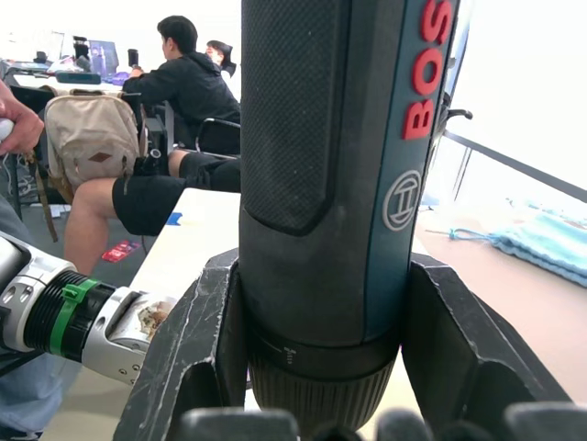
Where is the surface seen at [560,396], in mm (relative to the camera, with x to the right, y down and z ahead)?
(40, 27, 54)

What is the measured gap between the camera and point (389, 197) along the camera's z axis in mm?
61

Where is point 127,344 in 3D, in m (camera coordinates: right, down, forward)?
(-0.110, 0.083, 0.234)

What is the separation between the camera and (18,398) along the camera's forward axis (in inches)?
29.80

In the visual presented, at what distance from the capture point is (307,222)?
6.2cm

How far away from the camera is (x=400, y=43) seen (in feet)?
0.176

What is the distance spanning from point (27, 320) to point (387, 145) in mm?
270

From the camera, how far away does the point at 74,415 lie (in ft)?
0.827

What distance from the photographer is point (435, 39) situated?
57 mm

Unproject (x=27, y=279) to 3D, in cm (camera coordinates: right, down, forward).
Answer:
(-17.9, 4.2, 23.9)

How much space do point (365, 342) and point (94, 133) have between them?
1270 mm

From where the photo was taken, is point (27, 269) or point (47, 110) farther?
point (47, 110)

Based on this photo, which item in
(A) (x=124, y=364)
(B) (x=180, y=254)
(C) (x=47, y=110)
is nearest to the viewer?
(A) (x=124, y=364)

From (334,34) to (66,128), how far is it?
1.281m

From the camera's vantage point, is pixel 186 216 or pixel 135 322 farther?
pixel 186 216

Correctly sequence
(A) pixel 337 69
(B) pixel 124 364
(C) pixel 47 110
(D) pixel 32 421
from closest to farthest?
(A) pixel 337 69 → (B) pixel 124 364 → (D) pixel 32 421 → (C) pixel 47 110

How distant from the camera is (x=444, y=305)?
0.065 metres

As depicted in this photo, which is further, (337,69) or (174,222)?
(174,222)

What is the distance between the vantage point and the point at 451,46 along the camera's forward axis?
0.062 m

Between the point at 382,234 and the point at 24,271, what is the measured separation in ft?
0.893

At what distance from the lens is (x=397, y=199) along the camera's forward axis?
6.2 cm

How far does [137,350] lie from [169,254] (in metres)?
0.210
